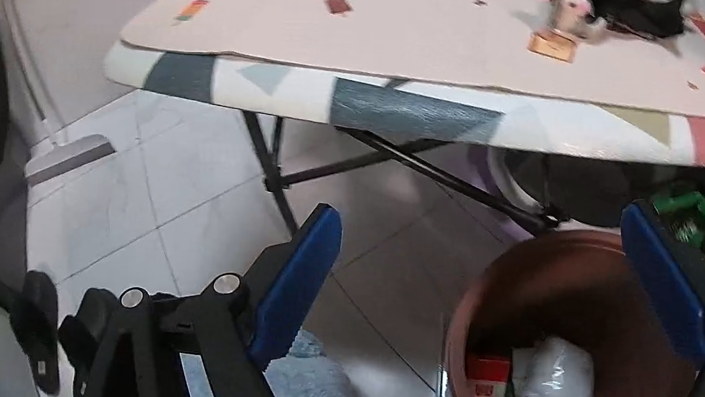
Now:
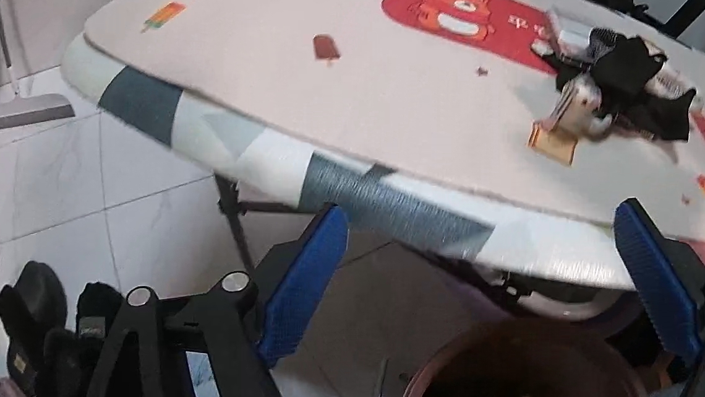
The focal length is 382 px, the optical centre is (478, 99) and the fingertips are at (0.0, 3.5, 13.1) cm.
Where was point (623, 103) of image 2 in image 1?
[615, 9]
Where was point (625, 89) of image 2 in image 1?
out of view
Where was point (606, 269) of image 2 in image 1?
[617, 143]
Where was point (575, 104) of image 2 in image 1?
[564, 8]
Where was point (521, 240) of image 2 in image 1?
[530, 122]
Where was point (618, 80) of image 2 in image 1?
out of view
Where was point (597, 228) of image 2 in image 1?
[602, 109]
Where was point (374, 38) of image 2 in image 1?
out of view
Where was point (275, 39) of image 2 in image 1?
[291, 7]
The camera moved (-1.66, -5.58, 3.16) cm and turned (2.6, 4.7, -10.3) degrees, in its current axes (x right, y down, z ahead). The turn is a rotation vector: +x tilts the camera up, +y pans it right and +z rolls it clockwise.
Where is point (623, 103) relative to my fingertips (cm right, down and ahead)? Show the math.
Same point in image 1: (615, 9)
Lens distortion: too large to triangulate
Estimated depth ~ 34.0 cm
Right of the camera ~ 13.6 cm
Down from the camera ~ 0.4 cm
Offset = (right, down, depth) - fingertips = (13.6, 0.4, 34.0) - (0.0, 3.5, 13.1) = (13.6, -3.1, 20.9) cm
Between the fingers? no
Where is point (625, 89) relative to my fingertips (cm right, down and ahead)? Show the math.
Same point in image 1: out of view, so can't triangulate
Estimated depth ~ 33.7 cm
Right of the camera ~ 13.7 cm
Down from the camera ~ -0.9 cm
Offset = (right, down, depth) - fingertips = (13.7, -0.9, 33.7) - (0.0, 3.5, 13.1) = (13.7, -4.4, 20.6) cm
Between the fingers? no
